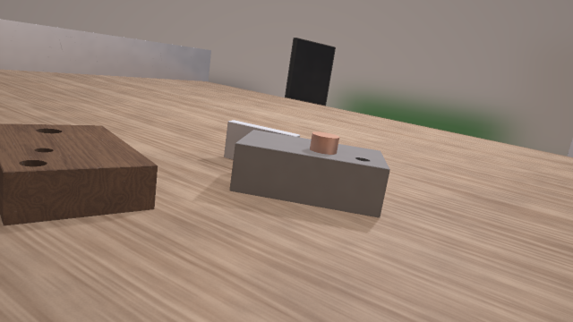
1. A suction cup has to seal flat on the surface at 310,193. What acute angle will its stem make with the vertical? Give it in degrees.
90°
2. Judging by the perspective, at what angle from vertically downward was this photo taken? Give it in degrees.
77°
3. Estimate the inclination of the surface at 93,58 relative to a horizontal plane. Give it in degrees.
90°
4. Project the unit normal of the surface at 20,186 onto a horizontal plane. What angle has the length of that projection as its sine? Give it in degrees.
90°
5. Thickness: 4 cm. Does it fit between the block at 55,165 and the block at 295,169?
yes
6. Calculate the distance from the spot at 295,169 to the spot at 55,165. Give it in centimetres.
18 cm
